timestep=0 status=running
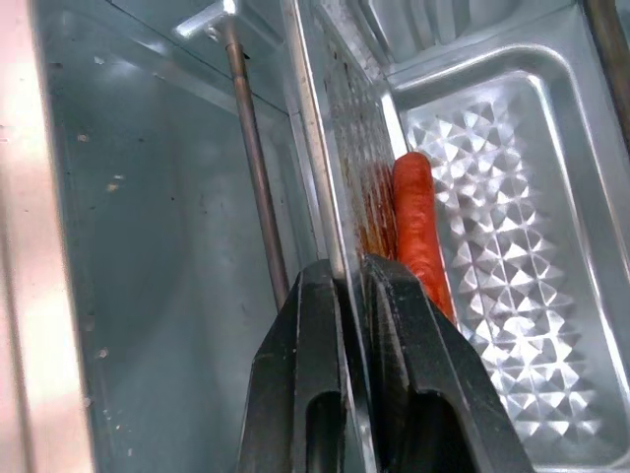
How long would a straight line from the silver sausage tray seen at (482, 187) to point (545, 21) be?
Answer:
Approximately 97mm
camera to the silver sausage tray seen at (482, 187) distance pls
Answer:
Approximately 234mm
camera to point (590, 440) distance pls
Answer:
Approximately 198mm
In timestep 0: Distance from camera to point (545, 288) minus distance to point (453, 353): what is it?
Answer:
Approximately 153mm
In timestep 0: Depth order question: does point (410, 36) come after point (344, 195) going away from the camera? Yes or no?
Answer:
Yes
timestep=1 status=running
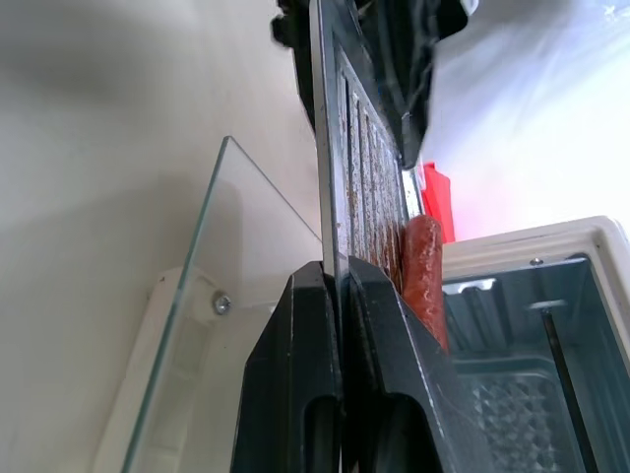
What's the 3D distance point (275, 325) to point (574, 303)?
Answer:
Approximately 267mm
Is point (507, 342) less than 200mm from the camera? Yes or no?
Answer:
No
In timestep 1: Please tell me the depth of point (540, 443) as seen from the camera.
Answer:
Approximately 292mm
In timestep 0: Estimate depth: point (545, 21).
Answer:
Approximately 214mm
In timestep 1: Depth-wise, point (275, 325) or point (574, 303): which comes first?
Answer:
Point (275, 325)
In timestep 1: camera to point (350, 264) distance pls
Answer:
Approximately 80mm
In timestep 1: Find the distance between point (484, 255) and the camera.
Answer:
Approximately 265mm
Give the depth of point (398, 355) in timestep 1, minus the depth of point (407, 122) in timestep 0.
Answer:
-188mm
